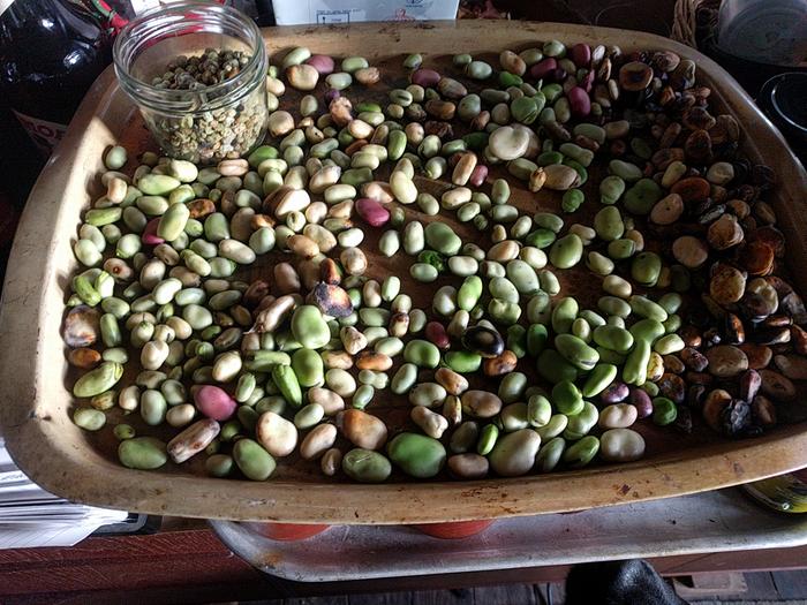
Query: Confirm or deny: the green fava bean at (417, 454) is wider than 4.3 cm.
Result: no
Query: depth from camera for the speckled brown bean at (362, 429)
Measure in centimeters.
Result: about 44.8 cm
Query: The length of the speckled brown bean at (362, 429) is what, in centimeters?
Result: about 2.3 cm
Query: Please work out how wide the speckled brown bean at (362, 429) is. Measure in centimeters.
Result: about 1.4 cm
